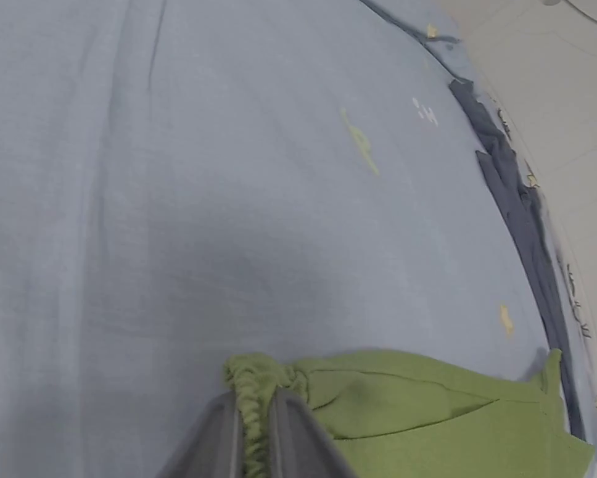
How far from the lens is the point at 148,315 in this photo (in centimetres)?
8.4

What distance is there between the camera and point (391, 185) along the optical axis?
8.40 inches

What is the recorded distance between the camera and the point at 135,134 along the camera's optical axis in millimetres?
103

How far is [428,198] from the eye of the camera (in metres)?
0.25

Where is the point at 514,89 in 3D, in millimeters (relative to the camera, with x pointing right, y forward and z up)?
(720, 898, 479)

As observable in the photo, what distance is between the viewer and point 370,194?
0.19 meters

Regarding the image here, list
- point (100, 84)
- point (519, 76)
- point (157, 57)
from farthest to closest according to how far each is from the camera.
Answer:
point (519, 76)
point (157, 57)
point (100, 84)

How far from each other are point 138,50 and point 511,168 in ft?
2.01

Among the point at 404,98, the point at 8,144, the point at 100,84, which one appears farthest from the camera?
the point at 404,98

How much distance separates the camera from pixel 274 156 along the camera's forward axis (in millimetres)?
148

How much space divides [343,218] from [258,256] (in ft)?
0.20

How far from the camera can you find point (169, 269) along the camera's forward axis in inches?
3.70

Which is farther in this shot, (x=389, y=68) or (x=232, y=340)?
(x=389, y=68)

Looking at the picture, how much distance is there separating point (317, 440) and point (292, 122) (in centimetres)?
15.0

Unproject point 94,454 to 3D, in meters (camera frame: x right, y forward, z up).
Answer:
(-0.049, 0.060, -0.055)

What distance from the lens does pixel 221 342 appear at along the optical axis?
96 millimetres

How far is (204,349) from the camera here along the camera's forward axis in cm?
9.1

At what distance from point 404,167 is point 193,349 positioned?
0.21 m

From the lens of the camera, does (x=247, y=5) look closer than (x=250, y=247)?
No

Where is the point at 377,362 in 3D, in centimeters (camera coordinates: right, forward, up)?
(3.4, 12.9, -5.1)

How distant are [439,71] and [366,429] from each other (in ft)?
2.19

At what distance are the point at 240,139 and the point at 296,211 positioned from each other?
0.135 ft
